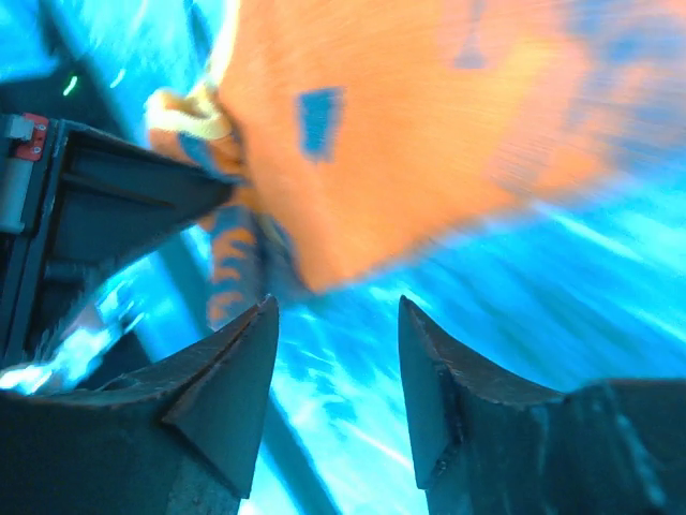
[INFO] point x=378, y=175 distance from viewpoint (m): 0.16
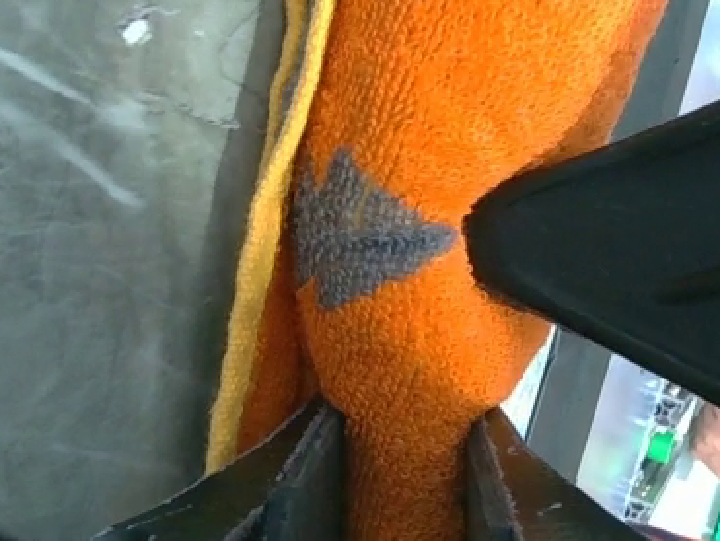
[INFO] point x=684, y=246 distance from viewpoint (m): 0.11
